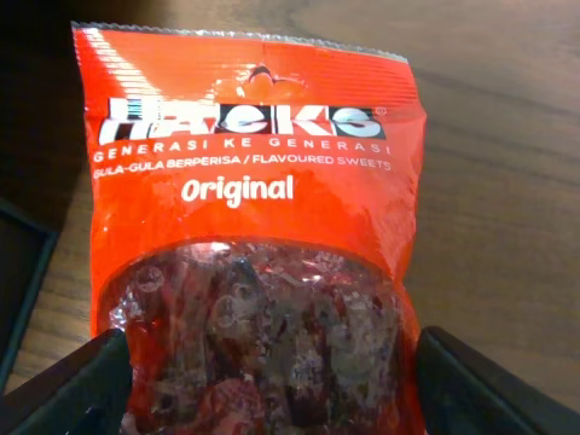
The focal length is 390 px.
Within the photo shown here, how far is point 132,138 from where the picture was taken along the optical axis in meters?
0.112

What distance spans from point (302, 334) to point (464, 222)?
0.265 ft

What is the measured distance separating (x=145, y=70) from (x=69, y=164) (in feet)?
0.170

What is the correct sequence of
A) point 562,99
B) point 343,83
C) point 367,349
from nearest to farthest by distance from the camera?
point 367,349 → point 343,83 → point 562,99

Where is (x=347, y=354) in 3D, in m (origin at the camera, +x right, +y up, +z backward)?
(0.013, -0.032, -0.092)

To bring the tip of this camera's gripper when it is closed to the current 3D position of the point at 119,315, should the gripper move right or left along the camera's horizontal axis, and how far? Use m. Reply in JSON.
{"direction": "left", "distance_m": 0.036}

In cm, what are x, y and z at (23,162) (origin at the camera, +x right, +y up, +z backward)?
(-9.9, 2.0, -13.8)

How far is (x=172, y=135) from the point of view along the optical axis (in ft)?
0.366

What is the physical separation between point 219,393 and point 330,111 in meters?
0.083

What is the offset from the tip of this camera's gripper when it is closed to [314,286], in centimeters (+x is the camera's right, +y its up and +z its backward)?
(1.2, 1.8, -0.1)

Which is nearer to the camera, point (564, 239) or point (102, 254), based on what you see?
point (102, 254)

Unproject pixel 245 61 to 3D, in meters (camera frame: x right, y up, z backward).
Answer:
(-0.014, 0.048, -0.119)

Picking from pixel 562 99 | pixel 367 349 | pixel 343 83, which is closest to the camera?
pixel 367 349

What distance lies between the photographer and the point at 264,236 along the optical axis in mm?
98

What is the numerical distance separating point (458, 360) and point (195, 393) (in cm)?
5.7

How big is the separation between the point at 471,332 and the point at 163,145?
11.3cm

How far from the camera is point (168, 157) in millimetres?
109

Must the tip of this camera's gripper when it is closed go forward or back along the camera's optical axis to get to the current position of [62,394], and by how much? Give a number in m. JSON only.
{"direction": "back", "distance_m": 0.030}

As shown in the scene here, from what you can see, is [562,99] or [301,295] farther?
[562,99]

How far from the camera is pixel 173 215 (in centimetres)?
10.0

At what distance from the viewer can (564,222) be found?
0.144m

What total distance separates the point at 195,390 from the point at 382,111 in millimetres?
97

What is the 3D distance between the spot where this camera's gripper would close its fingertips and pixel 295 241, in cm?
3.0

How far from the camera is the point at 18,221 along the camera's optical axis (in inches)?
4.34

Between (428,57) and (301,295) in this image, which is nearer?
(301,295)

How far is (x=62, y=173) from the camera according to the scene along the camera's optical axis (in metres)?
0.138

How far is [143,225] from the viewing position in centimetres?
10.0
